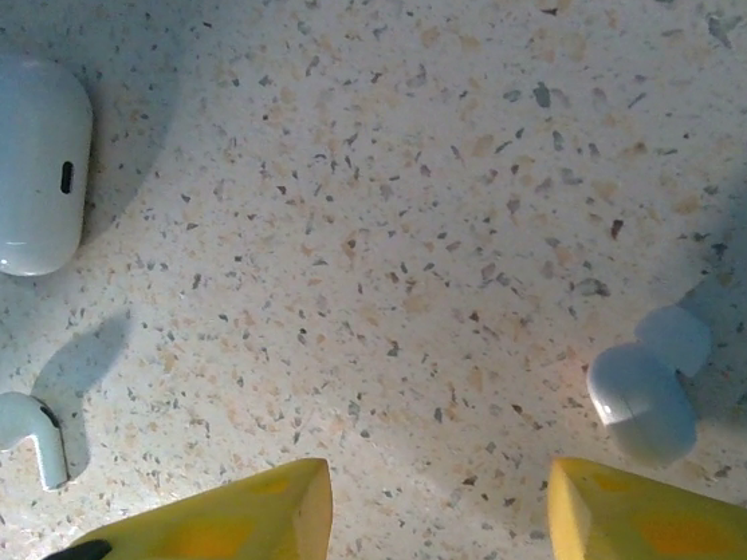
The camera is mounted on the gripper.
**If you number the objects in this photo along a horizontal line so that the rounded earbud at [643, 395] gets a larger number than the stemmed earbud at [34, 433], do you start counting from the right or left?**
left

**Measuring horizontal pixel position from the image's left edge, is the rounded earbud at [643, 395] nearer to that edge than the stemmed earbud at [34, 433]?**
no

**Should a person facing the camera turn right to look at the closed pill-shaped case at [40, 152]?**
yes

